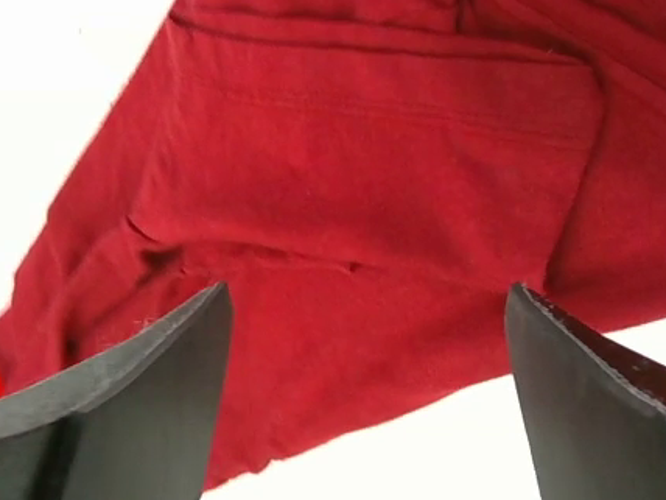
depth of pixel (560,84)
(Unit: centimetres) 17.6 cm
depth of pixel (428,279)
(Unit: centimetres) 23.4 cm
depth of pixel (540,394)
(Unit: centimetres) 11.9 cm
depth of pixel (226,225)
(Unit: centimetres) 27.1 cm
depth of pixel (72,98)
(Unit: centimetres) 37.7 cm
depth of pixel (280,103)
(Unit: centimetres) 24.4 cm
